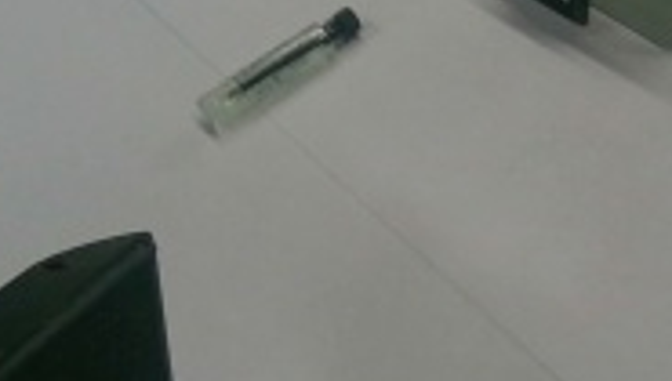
For this image, determine the depth of the spot at [601, 154]. Measure in centimetres.
19.6 cm

I'm wondering how far the spot at [601, 154] is from the spot at [510, 19]. Measure in centimetres.
5.6 cm

i need the depth for the spot at [532, 212]
Measure in centimetres.
19.2 cm

Measure how much further back the spot at [510, 19] is relative to the spot at [590, 371]. Measure in centimetres.
6.4 cm

how far away is the spot at [484, 125] from the camera in this shot
Measure in centimetres.
21.1 cm

In the actual world, the spot at [484, 125] is how far from the spot at [532, 212], in centimetres?
3.1 cm

